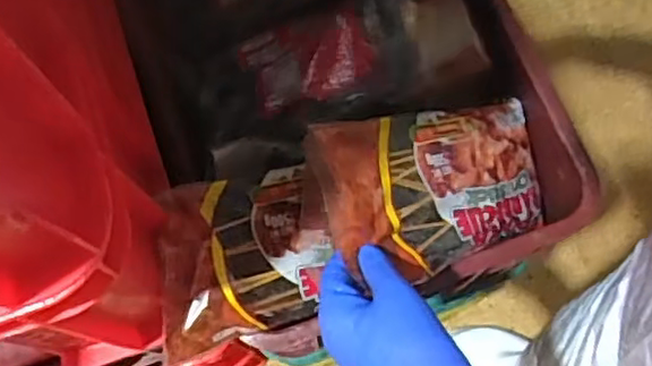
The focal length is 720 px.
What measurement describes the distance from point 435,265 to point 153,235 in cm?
22.4

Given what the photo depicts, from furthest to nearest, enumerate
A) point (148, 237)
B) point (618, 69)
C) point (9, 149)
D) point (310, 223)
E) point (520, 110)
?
point (618, 69)
point (520, 110)
point (310, 223)
point (148, 237)
point (9, 149)

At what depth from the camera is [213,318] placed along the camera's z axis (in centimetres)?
58.0

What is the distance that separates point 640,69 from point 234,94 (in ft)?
3.54

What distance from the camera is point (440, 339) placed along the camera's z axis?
0.45 m

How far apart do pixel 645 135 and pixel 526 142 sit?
0.89 m

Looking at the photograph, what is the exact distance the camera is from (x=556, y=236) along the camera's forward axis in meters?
0.64

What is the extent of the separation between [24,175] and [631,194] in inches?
51.32

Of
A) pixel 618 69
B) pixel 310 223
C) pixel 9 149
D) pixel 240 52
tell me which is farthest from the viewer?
pixel 618 69

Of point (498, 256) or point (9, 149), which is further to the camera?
point (498, 256)

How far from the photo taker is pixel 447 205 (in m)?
0.61

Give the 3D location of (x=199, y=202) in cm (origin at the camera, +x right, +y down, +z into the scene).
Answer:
(-10.5, 1.6, 59.6)

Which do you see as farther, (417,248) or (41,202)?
(417,248)

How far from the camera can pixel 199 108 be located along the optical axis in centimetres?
84.2

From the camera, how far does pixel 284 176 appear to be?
0.63 m

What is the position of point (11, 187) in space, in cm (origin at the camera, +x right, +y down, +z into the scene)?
(-13.2, 0.2, 30.2)

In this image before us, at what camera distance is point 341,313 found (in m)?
0.49

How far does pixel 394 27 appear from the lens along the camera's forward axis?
68.1cm

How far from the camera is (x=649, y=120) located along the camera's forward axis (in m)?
1.47

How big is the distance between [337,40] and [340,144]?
18.4 cm

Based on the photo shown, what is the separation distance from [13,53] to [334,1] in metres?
0.59

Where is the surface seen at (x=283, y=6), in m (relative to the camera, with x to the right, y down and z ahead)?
(-0.050, -0.207, 0.843)
